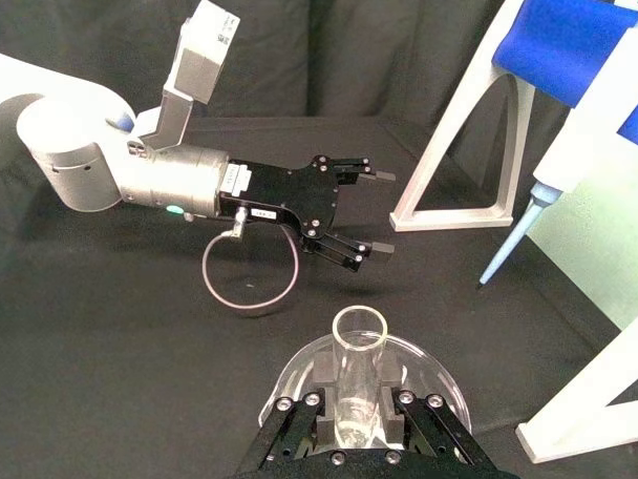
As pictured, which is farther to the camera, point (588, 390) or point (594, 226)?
point (594, 226)

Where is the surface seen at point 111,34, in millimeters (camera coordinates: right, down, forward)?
(-315, -312, 623)

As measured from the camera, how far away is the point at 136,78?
672 mm

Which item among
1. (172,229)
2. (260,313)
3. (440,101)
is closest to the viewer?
(260,313)

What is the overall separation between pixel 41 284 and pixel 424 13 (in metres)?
0.667

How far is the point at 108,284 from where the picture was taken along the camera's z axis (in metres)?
0.406

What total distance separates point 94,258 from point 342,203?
0.301 meters

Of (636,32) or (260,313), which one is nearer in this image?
(636,32)

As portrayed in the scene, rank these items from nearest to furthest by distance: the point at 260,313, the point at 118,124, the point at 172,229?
the point at 118,124 → the point at 260,313 → the point at 172,229

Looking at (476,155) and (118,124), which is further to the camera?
(476,155)

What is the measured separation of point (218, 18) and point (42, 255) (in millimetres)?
332

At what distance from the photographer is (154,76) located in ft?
2.209

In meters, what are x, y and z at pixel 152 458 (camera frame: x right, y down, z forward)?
(-0.115, 0.151, 0.286)

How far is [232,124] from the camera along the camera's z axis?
72.0 cm

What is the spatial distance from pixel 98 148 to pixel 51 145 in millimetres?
30

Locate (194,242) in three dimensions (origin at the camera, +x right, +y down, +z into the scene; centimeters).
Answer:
(-14.0, 0.3, 46.7)

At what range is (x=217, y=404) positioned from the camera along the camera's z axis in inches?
12.59

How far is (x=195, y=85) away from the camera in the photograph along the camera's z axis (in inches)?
9.52

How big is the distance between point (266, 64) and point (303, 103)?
98 mm

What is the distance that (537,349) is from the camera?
0.396m

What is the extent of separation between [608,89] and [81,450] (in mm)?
421

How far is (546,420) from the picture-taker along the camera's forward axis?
298mm

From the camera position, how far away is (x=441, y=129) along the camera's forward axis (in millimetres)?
445
